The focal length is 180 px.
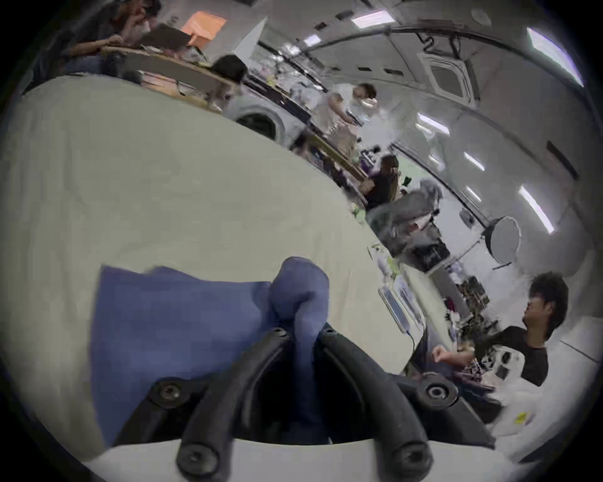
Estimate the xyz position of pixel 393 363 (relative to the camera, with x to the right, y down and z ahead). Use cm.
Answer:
(18.7, 24.9, 27.7)

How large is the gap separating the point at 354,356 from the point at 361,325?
0.263 metres

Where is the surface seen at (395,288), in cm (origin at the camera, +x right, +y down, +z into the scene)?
(32.1, 16.3, 55.0)

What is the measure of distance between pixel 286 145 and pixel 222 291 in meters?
1.394

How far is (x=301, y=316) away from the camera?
0.105 meters

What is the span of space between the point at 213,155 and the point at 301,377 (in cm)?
43.1

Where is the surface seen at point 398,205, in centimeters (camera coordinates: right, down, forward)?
(75.4, -28.2, 125.8)

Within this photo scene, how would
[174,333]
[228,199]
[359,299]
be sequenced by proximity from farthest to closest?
1. [359,299]
2. [228,199]
3. [174,333]

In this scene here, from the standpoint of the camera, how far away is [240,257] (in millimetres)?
226

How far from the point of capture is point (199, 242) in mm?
196

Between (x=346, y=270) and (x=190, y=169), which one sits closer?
(x=190, y=169)

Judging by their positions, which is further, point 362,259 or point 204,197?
point 362,259

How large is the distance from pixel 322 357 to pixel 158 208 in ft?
0.790

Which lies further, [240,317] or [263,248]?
[263,248]

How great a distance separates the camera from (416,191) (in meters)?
1.126

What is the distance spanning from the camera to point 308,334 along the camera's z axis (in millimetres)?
94

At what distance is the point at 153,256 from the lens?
14.3 centimetres

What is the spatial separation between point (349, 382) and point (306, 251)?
0.915 feet

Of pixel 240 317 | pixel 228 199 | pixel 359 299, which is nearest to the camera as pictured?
pixel 240 317

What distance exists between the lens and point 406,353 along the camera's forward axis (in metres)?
0.330

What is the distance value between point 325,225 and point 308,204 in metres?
0.082

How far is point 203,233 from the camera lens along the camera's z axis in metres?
0.208

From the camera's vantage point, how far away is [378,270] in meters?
0.539
